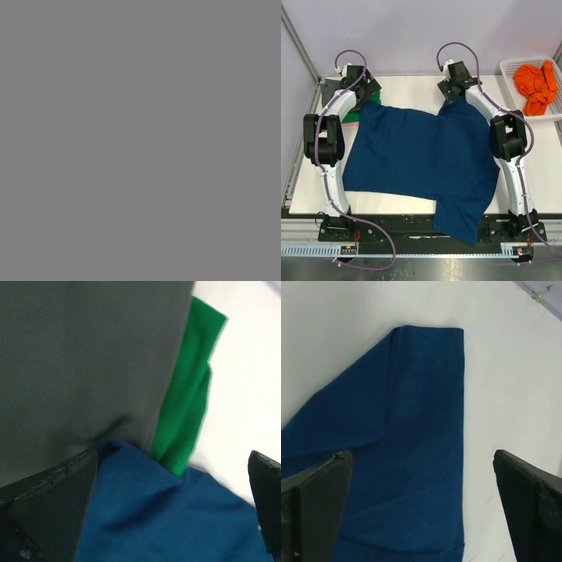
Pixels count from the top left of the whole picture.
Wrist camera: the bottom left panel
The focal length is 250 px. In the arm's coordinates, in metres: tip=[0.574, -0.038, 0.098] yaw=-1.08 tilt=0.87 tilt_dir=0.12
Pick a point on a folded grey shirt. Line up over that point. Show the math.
Folded grey shirt: at (42, 369)
Spot straight below the gripper: (153, 447)
Error right in the image ≈ -0.067 m
Error up in the image ≈ 0.048 m
Image right, in the arm's axes = (cos(yaw), sin(yaw)) = (cos(-1.08), sin(-1.08)) = (0.471, -0.882)
Image up, in the arm's axes = (-sin(yaw), cos(yaw)) = (0.882, 0.471)
Move = error right · image right + error up · image up = -0.067 · (0.471, -0.882) + 0.048 · (0.882, 0.471) = (0.011, 0.082) m
Goal = tip + move = (0.574, -0.038) + (0.011, 0.082) = (0.585, 0.044) m
Distance to move = √(0.011² + 0.082²) = 0.083 m
Lined up before moving (within 0.02 m)? 0.083 ≥ 0.02, so no
